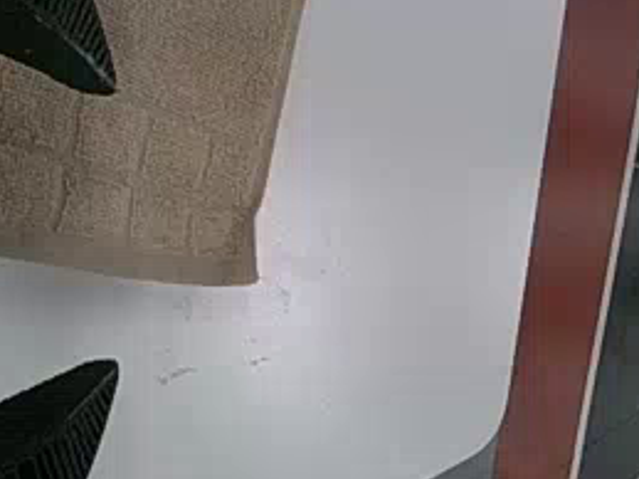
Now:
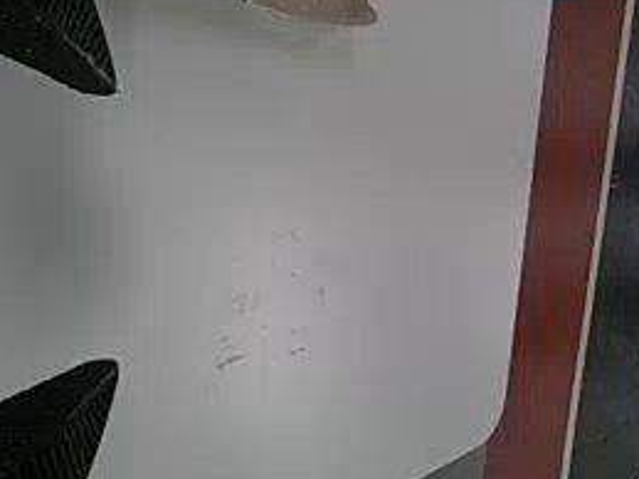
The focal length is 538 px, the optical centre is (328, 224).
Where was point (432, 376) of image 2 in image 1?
[420, 386]
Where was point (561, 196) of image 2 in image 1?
[582, 176]
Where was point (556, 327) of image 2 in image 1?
[572, 311]
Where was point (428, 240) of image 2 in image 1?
[415, 236]
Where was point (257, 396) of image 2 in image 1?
[203, 418]
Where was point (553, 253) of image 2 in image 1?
[572, 235]
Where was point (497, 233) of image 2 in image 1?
[498, 226]
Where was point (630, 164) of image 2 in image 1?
out of view
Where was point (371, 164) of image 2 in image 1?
[344, 149]
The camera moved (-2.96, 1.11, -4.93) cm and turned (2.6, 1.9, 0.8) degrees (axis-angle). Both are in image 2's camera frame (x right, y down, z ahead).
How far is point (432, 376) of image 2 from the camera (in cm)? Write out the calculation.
Same point in image 1: (420, 386)
Lens distortion: small
Corrected for the turn = (420, 386) rotated by (-2.6, -1.9, -0.8) degrees = (405, 411)
Disparity in y = 411 − 376 = 35 px
Pixels from centre = 411 − 224 = 187 px
Depth = (focal length × move down − pixels from centre × move ahead) / disparity = (538 × 1.11 − 187 × (-4.93)) / 35 = (597.18 − (-921.91)) / 35 = 1519.09 / 35 = 43.4 cm
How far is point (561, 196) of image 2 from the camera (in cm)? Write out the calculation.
Same point in image 1: (582, 176)
Lens distortion: small
Corrected for the turn = (582, 176) rotated by (-2.6, -1.9, -0.8) degrees = (559, 198)
Disparity in x = 559 − 561 = -2 px, too small to triangulate
Estimated depth ≈ 245.3 cm
